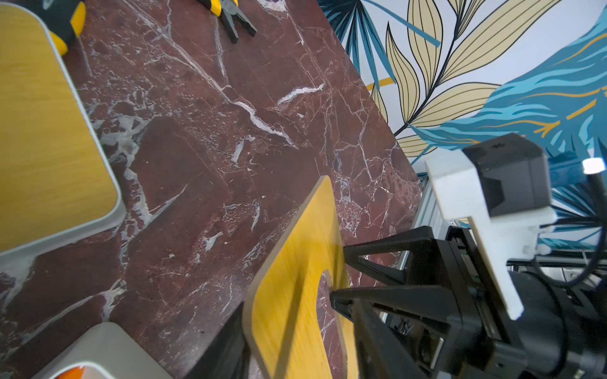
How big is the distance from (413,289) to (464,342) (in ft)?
0.107

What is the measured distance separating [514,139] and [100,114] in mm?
329

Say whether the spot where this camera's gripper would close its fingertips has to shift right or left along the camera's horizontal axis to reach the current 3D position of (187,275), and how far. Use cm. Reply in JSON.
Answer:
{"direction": "left", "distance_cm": 12.5}

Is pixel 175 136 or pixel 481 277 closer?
pixel 481 277

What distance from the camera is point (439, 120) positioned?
0.516 m

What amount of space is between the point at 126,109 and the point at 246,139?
0.130 metres

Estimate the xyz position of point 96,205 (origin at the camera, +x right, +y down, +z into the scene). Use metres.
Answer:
(-0.125, 0.009, 0.128)

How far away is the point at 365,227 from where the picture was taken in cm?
41.0

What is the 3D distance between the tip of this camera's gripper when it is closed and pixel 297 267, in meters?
0.017

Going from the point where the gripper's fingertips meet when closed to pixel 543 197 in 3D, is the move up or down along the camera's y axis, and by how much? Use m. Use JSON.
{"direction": "up", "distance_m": 0.046}

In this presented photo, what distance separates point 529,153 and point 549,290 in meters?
0.103

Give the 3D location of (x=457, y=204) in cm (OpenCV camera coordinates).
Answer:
(8.2, 0.8, 11.3)

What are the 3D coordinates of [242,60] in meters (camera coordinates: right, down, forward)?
(-0.090, -0.179, 0.317)

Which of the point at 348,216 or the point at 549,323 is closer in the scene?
the point at 549,323

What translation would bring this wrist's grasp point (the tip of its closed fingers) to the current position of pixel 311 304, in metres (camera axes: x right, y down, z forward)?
(0.005, 0.010, 0.023)

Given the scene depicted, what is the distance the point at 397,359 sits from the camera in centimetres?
6.2

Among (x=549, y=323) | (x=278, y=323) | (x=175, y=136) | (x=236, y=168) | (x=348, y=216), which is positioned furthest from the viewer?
(x=348, y=216)

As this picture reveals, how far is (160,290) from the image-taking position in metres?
0.214

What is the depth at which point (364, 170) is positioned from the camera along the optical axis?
1.444 ft

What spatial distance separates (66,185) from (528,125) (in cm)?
67.6

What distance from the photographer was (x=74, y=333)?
17.6cm

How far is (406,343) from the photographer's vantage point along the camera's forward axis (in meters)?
0.153

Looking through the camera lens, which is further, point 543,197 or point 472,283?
point 472,283

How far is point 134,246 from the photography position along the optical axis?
8.19 inches

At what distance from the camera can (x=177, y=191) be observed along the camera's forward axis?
0.238 metres

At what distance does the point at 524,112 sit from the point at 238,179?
55.6 cm

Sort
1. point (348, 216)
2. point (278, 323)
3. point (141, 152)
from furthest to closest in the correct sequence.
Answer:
point (348, 216), point (141, 152), point (278, 323)
